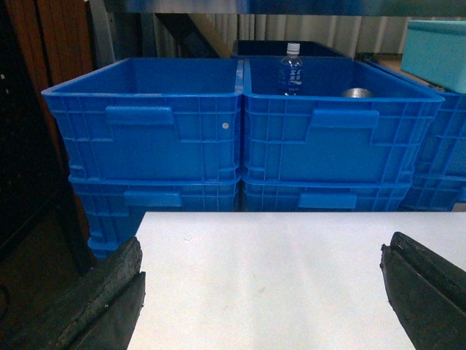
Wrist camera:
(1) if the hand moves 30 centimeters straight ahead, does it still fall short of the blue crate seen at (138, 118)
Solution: Yes.
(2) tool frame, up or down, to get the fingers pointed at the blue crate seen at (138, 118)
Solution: Down.
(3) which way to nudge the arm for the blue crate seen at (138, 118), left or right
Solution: Left.
